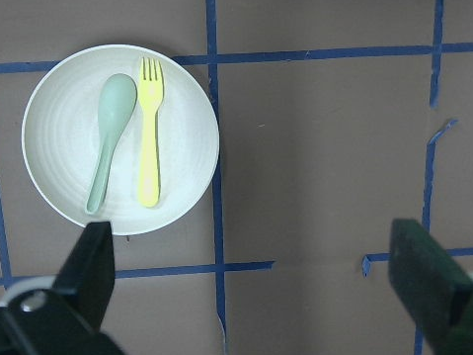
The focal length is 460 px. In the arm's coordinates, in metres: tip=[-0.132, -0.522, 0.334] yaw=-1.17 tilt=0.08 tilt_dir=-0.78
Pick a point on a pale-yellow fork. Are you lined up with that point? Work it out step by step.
Pale-yellow fork: pixel (150, 132)
Where the gripper would land: (213, 100)
Offset right in the image ≈ -0.066 m
Offset up in the image ≈ -0.031 m
Image right, in the arm's axes = (cos(yaw), sin(yaw)) = (cos(-1.17), sin(-1.17)) = (0.390, -0.921)
Image up, in the arm's axes = (-sin(yaw), cos(yaw)) = (0.921, 0.390)
Move = offset right × image right + offset up × image up = -0.066 × (0.390, -0.921) + (-0.031) × (0.921, 0.390) = (-0.054, 0.049) m
Goal = tip + move = (-0.132, -0.522) + (-0.054, 0.049) = (-0.186, -0.473) m
Length of the move = √((-0.054)² + 0.049²) = 0.073 m
Lined up (within 0.02 m)? 0.073 ≥ 0.02, so no
